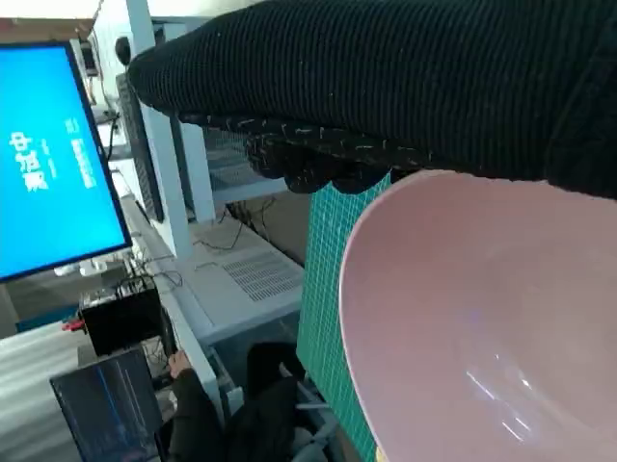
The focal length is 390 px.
Between the surface at (x=415, y=204) and the surface at (x=386, y=338), the one that comes first in depth is the surface at (x=415, y=204).
The estimated depth of the bowl seen at (x=482, y=327) from the camera is nineteen centimetres.
The 3D distance between the surface at (x=386, y=338) and the bowl seen at (x=482, y=327) comes to five centimetres.
